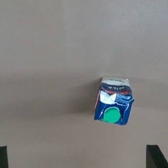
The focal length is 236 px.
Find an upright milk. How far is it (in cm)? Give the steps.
Position in the image: (114, 100)
Endpoints: (97, 96), (132, 104)
Size in the image = √((132 - 97)² + (104 - 96)²) = 36 px
Real size ≈ 7.3 cm
Depth = focal length · real size / size in the image = 236 · 7.3 / 36 = 47.9 cm
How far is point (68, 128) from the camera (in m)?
0.69
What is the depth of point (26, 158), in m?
0.70
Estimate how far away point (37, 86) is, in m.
0.68
